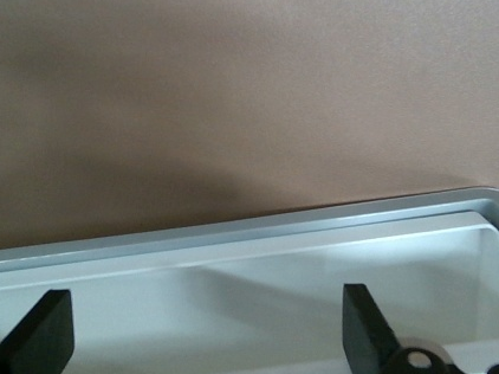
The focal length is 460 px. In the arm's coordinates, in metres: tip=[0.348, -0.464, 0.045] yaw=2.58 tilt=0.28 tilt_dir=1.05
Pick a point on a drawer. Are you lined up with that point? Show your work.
Drawer: at (214, 273)
Where the gripper would land: (211, 296)
Offset right in the image ~ 0.000 m
Offset up in the image ~ -0.008 m, ignoring height (the point only appears above the landing spot because of the viewpoint)
Image right, in the arm's axes = (cos(yaw), sin(yaw)) = (cos(2.58), sin(2.58)) = (-0.846, 0.533)
Image up, in the arm's axes = (-sin(yaw), cos(yaw)) = (-0.533, -0.846)
Move = offset right * image right + offset up * image up = 0.000 * (-0.846, 0.533) + (-0.008) * (-0.533, -0.846) = (0.004, 0.007) m
Target = tip + move = (0.348, -0.464) + (0.004, 0.007) = (0.352, -0.457) m
Distance to move = sqrt(0.004**2 + 0.007**2) = 0.008 m
Lined up (within 0.02 m)? 0.008 < 0.02, so yes
